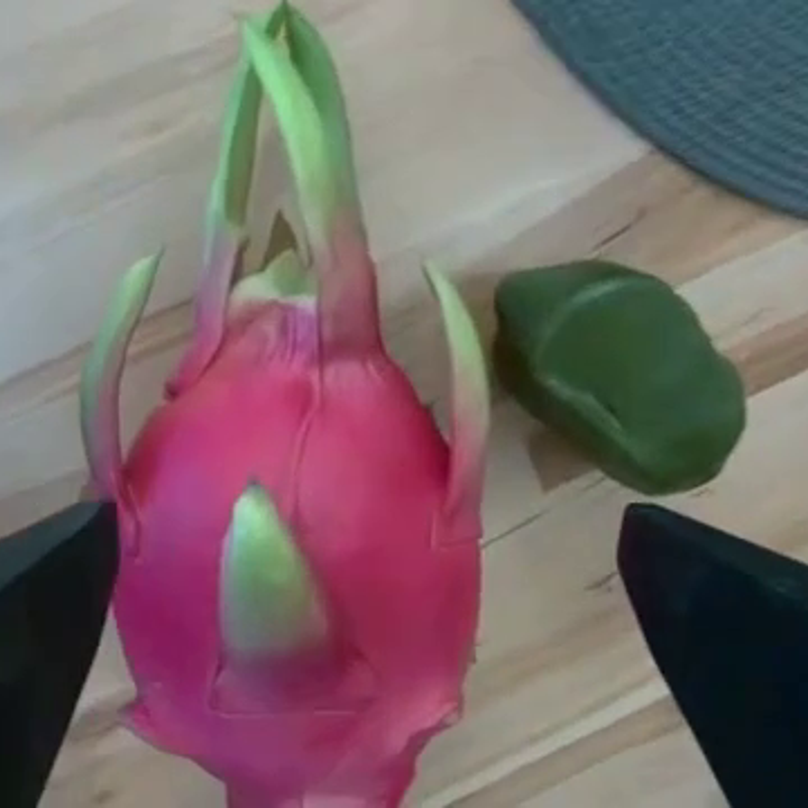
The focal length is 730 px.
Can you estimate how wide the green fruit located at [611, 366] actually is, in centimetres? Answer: 4.7 centimetres.
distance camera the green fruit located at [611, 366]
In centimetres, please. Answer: 18.7 centimetres.
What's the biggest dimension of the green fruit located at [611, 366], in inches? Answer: 3.0 inches.
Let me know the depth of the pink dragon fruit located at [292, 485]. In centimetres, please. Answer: 13.7 centimetres.
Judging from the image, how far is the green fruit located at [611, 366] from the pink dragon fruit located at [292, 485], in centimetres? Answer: 9.8 centimetres.
